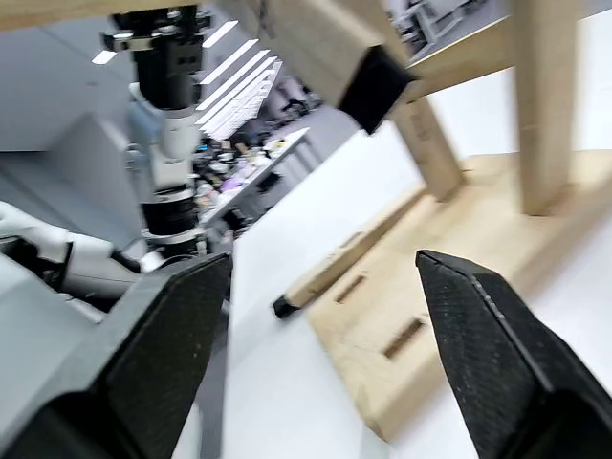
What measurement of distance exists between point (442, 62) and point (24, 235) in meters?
0.45

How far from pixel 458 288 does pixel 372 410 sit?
0.445 feet

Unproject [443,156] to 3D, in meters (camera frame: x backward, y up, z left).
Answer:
(-0.277, 0.083, -0.118)

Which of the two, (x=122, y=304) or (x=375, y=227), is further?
(x=375, y=227)

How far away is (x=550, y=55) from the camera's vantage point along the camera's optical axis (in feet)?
0.45

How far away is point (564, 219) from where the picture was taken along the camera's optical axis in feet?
0.60

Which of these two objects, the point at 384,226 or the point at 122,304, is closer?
the point at 122,304

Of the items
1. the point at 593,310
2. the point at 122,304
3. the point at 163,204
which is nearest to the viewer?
the point at 122,304

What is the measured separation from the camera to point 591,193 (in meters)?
0.18

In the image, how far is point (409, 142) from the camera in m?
0.27

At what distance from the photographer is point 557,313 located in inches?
6.80

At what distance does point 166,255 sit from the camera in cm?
40.7

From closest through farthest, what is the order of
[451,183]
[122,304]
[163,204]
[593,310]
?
1. [122,304]
2. [593,310]
3. [451,183]
4. [163,204]

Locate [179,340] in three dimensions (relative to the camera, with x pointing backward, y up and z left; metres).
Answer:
(-0.069, -0.023, 0.033)

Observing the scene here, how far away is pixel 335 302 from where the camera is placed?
0.941ft

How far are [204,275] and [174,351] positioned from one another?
2.1cm

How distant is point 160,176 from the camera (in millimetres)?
364

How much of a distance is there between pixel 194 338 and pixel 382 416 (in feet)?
0.47

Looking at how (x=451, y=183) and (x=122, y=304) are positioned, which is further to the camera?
(x=451, y=183)

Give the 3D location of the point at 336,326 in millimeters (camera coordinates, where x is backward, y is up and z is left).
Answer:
(-259, -74, -16)

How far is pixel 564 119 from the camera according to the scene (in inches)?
6.17

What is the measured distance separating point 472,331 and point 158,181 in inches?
15.51

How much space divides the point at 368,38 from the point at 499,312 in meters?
0.13
